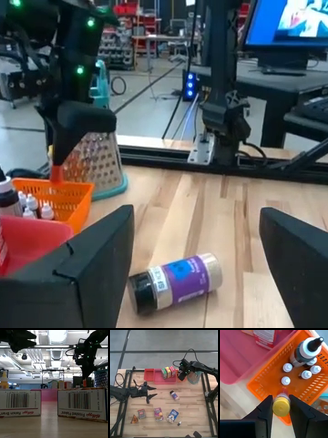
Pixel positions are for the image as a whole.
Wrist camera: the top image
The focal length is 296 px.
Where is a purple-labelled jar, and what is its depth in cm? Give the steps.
Location: (176, 279)
Edge pixels: (133, 297), (218, 266)
Size in pixels = sqrt((218 - 133)**2 + (297 - 266)**2) = 90 px
Actual size ~ 10.9 cm
Depth = focal length * actual size / size in pixels = 296 * 10.9 / 90 = 35.8 cm
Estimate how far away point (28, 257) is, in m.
0.421
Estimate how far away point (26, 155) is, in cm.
267.4
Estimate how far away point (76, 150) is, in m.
0.536
